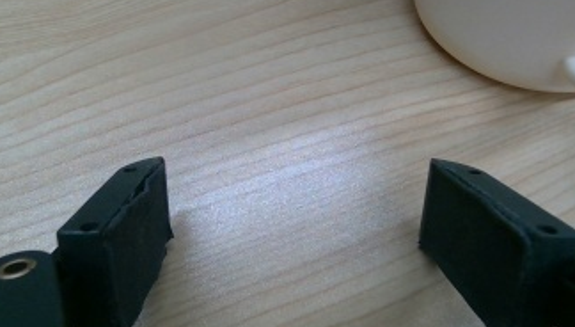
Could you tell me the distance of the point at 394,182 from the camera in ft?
0.384

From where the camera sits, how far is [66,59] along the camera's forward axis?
13.2 cm

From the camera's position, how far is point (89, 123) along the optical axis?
11.9 cm

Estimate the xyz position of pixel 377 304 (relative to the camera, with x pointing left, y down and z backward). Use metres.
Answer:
(-0.022, 0.036, -0.099)

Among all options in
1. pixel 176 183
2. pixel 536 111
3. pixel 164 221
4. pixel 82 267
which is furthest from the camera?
pixel 536 111

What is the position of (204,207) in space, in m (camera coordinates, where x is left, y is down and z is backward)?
(0.024, 0.012, -0.109)

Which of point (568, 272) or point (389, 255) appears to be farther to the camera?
point (389, 255)

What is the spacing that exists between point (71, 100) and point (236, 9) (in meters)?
0.070

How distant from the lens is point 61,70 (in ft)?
0.424

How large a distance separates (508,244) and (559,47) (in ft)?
0.252

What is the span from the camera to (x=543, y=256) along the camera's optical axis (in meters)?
0.064

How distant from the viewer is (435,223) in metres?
0.089

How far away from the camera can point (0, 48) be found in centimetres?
13.2

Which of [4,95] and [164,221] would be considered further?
[4,95]

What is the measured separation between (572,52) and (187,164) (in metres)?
0.115

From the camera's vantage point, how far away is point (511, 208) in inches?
2.79

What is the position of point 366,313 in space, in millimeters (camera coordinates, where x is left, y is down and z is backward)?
(-20, 38, -98)

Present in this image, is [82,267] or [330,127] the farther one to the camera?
[330,127]

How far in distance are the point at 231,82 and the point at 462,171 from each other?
79 mm

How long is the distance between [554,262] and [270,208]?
66 millimetres

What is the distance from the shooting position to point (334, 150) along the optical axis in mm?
121

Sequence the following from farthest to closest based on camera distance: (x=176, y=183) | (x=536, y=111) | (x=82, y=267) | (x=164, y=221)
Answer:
(x=536, y=111) → (x=176, y=183) → (x=164, y=221) → (x=82, y=267)

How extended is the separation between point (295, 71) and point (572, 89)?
0.282ft
